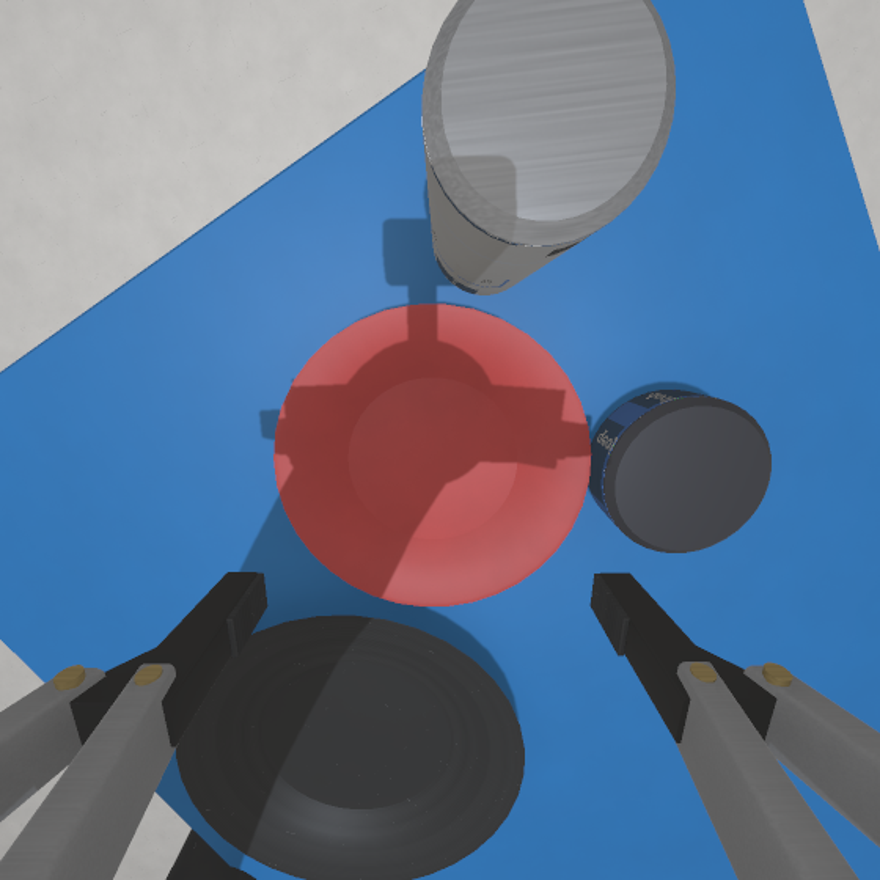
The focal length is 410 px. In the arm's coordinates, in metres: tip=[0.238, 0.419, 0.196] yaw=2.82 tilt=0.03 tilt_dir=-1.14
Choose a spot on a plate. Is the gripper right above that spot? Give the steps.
Plate: pixel (432, 454)
Where the gripper would land: (435, 463)
Gap right in the image ≈ -0.002 m
Gap up in the image ≈ 0.005 m
Image right, in the arm's axes = (cos(yaw), sin(yaw)) = (cos(2.82), sin(2.82)) = (-0.949, 0.316)
Image up, in the arm's axes = (-sin(yaw), cos(yaw)) = (-0.316, -0.949)
Move = gap right × image right + gap up × image up = -0.002 × (-0.949, 0.316) + 0.005 × (-0.316, -0.949) = (0.000, -0.005) m
New position = tip + move = (0.238, 0.419) + (0.000, -0.005) = (0.238, 0.414) m
Length of the move = √(0.000² + (-0.005)²) = 0.005 m
Lined up (within 0.02 m)? 0.005 < 0.02, so yes
